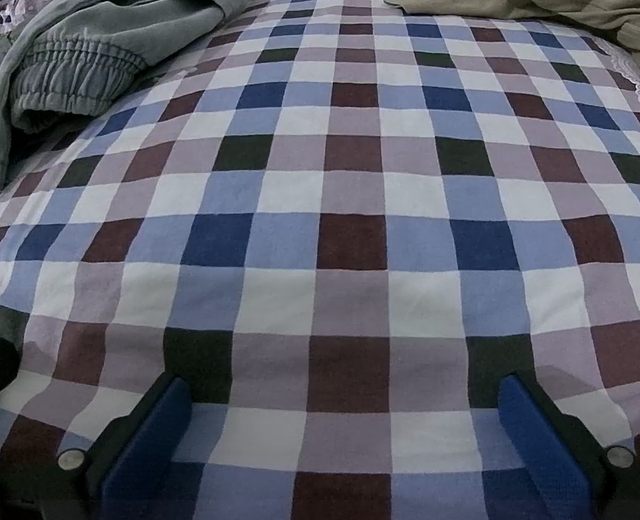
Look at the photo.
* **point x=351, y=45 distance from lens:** 238 millimeters
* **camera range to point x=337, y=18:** 272 millimeters
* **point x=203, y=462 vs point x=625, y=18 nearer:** Point x=203, y=462
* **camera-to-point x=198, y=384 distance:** 115 millimeters
